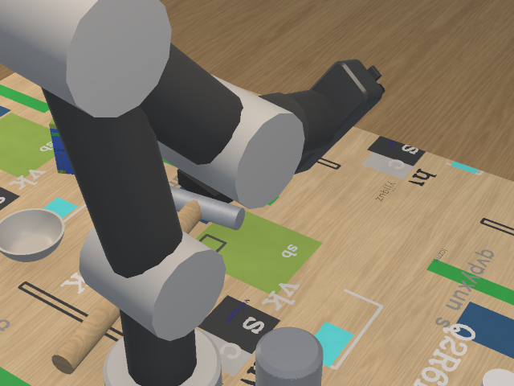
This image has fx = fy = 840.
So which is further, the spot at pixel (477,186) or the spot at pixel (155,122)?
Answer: the spot at pixel (477,186)
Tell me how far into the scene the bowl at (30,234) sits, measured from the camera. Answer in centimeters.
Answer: ~96 centimeters
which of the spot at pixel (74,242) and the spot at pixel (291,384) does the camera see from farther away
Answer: the spot at pixel (74,242)
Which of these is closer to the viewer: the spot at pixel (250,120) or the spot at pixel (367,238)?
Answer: the spot at pixel (250,120)
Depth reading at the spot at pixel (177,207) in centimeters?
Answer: ~98 centimeters
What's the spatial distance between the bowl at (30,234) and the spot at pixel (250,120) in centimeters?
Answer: ~42 centimeters
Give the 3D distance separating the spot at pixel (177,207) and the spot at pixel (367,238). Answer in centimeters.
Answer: ~22 centimeters
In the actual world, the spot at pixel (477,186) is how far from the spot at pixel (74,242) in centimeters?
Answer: ~49 centimeters
